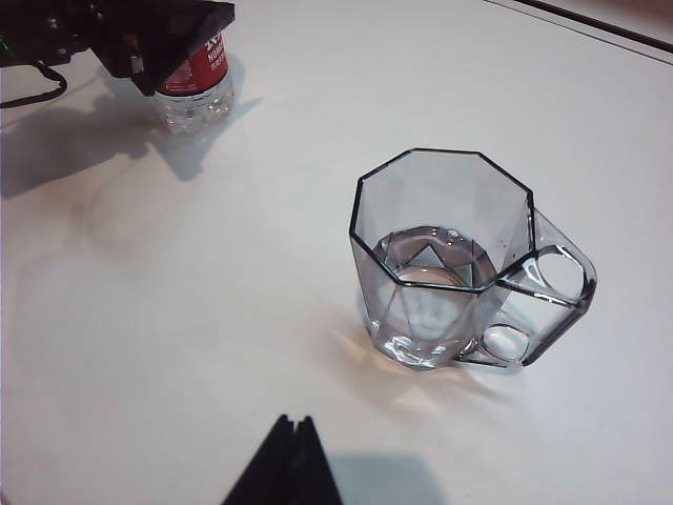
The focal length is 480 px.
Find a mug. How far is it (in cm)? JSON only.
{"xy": [470, 278], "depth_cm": 28.2}
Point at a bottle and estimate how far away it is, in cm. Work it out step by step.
Pixel: (195, 97)
Endpoints: (166, 123), (227, 68)
Apparent size = sqrt((227 - 166)**2 + (123 - 68)**2) = 82 px
True size ~ 6.5 cm
Distance from the camera = focal length * true size / apparent size = 480 * 6.5 / 82 = 38.0 cm
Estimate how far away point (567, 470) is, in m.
0.24
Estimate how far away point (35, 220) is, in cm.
34.2
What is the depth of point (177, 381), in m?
0.27
